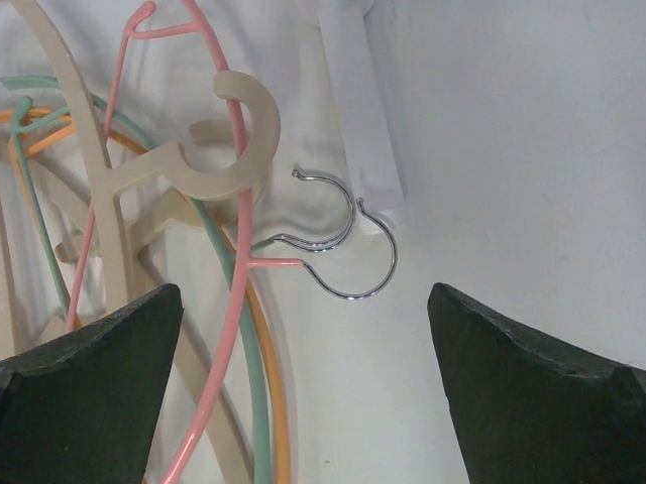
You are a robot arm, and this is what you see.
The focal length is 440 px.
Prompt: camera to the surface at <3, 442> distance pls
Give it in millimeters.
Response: approx. 60 mm

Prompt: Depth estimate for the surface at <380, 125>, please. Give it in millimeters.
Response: approx. 270 mm

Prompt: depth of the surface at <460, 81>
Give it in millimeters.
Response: approx. 290 mm

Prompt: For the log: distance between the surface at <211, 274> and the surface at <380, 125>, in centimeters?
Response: approx. 14.5 cm

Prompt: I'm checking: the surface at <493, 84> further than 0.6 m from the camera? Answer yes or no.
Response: no

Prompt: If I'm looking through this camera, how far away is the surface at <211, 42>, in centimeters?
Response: approx. 27.4 cm

